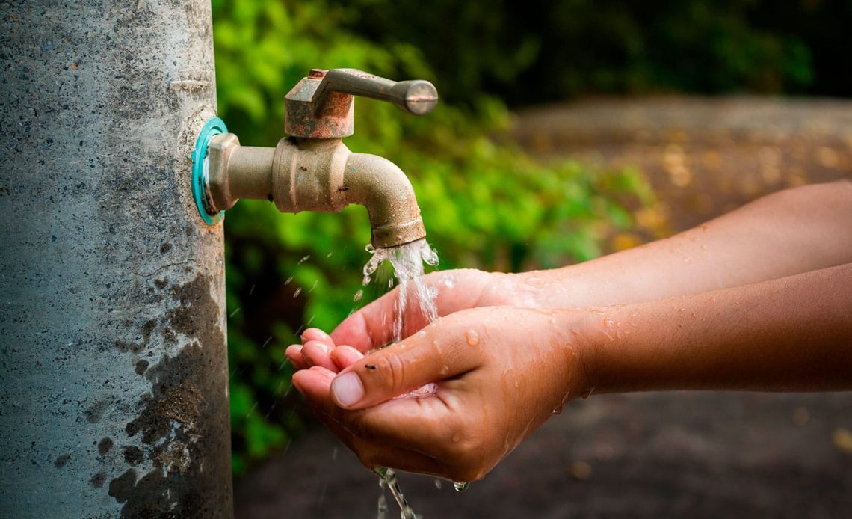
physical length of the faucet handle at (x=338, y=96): 7cm.
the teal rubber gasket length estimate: 4cm.
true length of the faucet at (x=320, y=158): 11cm.
